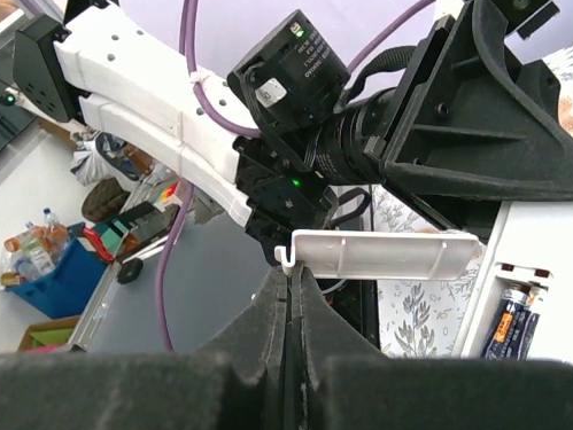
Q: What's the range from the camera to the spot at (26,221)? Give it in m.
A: approx. 2.323 m
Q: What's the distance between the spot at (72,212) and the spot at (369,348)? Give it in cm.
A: approx. 277.9 cm
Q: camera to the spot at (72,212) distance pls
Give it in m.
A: approx. 2.575 m
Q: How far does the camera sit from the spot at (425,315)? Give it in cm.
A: approx. 41.2 cm
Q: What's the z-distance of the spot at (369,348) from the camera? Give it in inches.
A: approx. 3.2 in
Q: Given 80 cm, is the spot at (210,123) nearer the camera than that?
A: yes
